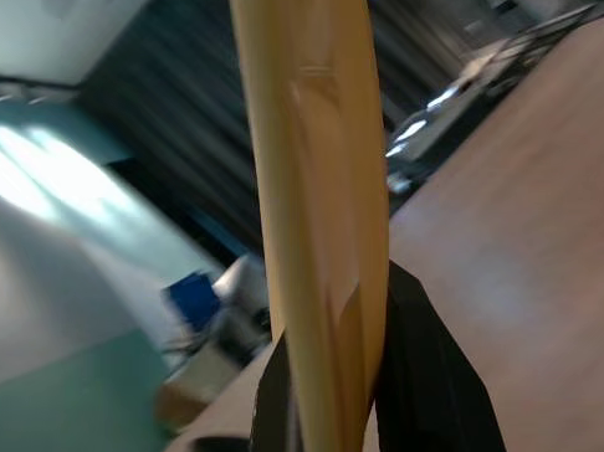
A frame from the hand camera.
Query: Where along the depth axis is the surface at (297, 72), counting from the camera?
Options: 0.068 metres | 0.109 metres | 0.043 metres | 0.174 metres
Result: 0.068 metres
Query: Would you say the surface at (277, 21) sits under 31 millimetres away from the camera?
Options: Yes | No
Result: No
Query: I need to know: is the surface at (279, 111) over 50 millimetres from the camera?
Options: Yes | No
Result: Yes
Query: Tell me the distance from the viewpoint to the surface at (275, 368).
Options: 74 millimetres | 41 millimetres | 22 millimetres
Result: 74 millimetres
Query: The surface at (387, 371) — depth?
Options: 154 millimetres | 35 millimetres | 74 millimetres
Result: 74 millimetres
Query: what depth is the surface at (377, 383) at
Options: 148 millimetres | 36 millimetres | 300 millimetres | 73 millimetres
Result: 73 millimetres
